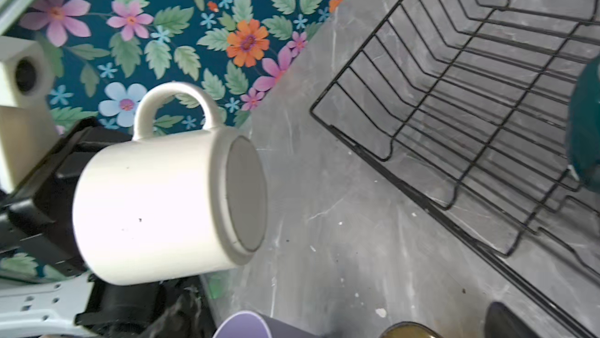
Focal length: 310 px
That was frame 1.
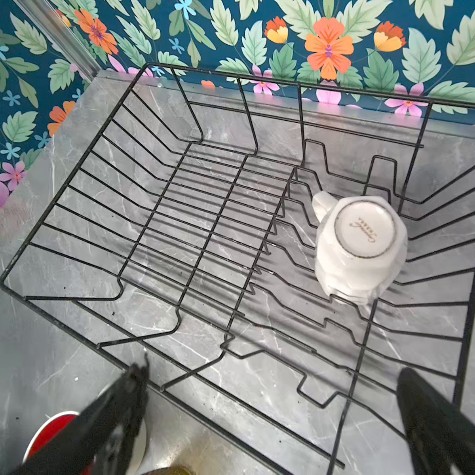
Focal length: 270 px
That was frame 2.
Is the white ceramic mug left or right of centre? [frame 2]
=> Right
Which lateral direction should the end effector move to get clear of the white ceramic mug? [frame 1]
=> Right
